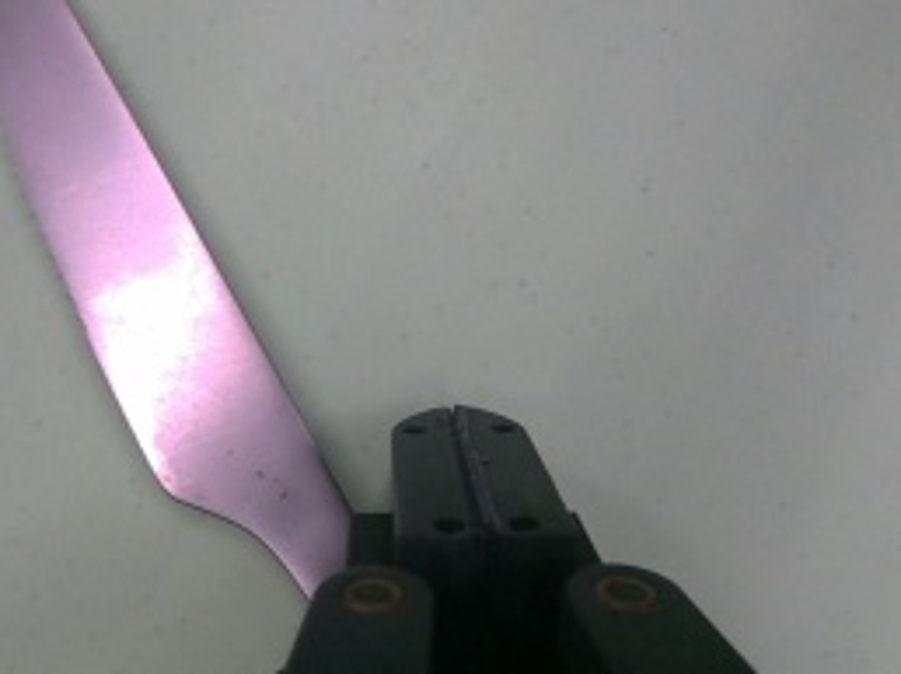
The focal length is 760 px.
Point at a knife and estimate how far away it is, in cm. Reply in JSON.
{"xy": [158, 350], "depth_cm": 11.0}
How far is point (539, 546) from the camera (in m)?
0.076
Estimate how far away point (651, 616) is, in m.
0.066
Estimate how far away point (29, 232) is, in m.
0.109
